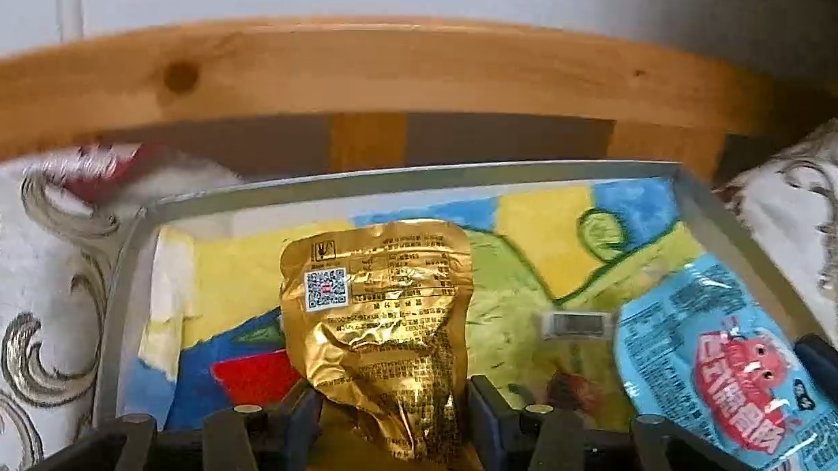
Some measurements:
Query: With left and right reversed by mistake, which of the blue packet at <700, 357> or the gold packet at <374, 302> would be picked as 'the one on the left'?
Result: The blue packet.
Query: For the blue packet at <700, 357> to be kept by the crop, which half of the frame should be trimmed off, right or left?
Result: Left.
